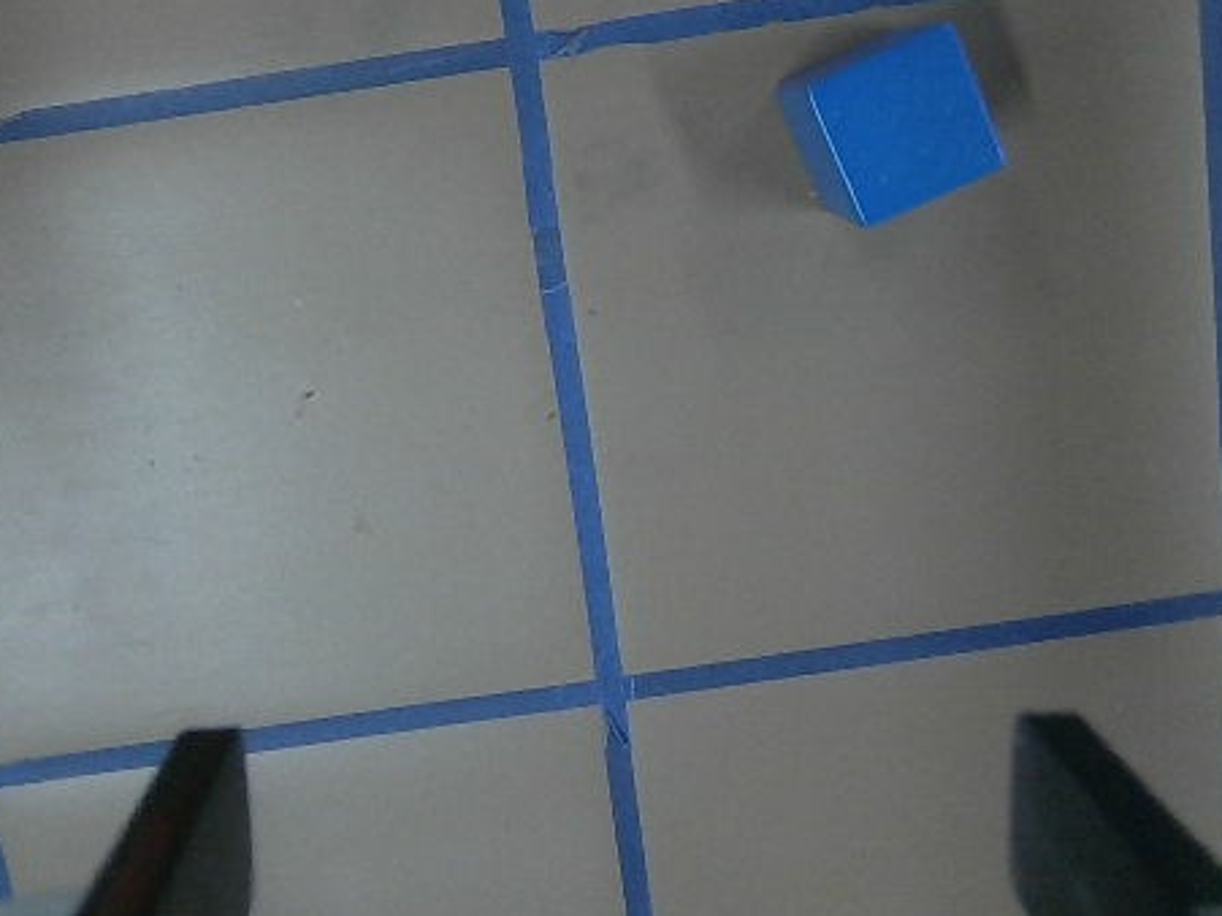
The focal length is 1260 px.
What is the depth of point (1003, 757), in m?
0.481
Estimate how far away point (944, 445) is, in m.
0.460
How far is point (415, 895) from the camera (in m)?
0.490
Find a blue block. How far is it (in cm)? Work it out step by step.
Location: (892, 126)
Opposite edges: (805, 163), (980, 89)
Size in the image = √((980 - 805)² + (163 - 89)²) = 190 px
Actual size ≈ 6.0 cm
Depth = focal length · actual size / size in the image = 1260 · 6.0 / 190 = 39.8 cm
